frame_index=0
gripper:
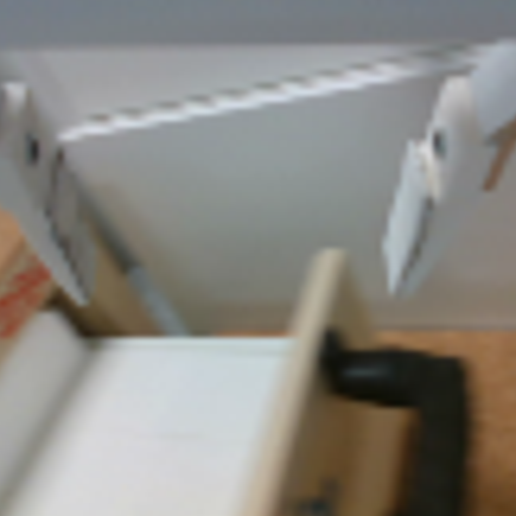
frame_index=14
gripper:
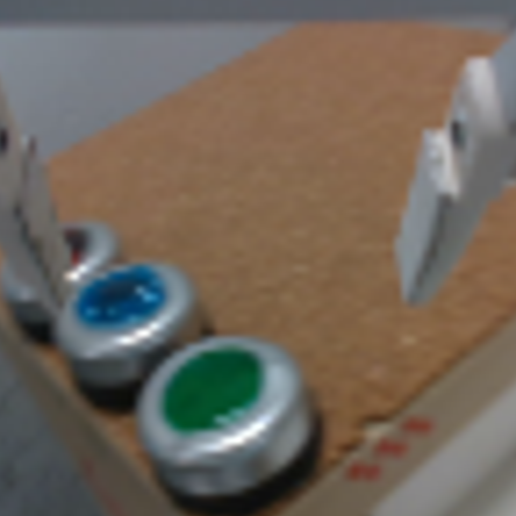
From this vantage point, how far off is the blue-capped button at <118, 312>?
About 34.1 centimeters.
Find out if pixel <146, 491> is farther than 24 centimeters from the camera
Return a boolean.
True
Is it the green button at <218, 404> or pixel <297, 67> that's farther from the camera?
Pixel <297, 67>.
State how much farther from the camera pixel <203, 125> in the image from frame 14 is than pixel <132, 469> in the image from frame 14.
About 26.1 centimeters.
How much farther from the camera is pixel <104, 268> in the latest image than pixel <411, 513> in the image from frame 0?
5.8 centimeters.
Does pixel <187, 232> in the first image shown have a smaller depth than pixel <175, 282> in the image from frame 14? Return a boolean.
False
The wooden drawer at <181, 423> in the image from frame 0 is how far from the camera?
About 47.6 centimeters.
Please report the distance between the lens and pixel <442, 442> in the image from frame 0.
About 35.1 centimeters.
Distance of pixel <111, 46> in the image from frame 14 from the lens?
About 117.2 centimeters.
